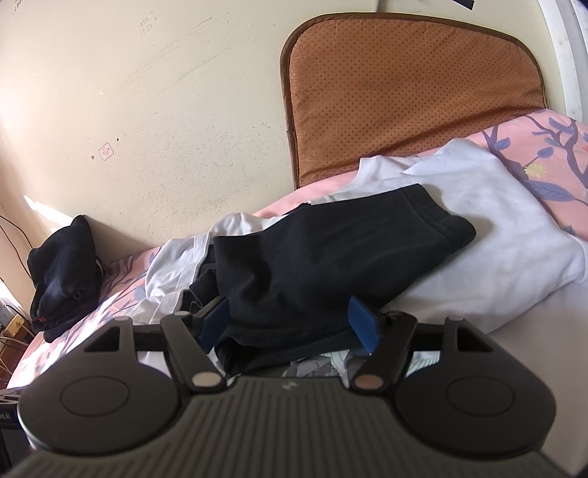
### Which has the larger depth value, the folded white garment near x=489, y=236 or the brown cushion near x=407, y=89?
As for the folded white garment near x=489, y=236 and the brown cushion near x=407, y=89, the farther away is the brown cushion.

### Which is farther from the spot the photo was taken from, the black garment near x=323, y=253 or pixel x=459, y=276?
Of the black garment near x=323, y=253 and pixel x=459, y=276, the more distant from the viewpoint is the black garment near x=323, y=253.

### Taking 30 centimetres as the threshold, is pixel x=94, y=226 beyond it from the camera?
yes

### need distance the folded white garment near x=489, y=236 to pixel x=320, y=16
The distance separating the folded white garment near x=489, y=236 and pixel x=320, y=16 is roughly 28.8 centimetres.

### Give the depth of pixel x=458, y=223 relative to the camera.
The estimated depth of pixel x=458, y=223 from the camera is 13.5 centimetres.

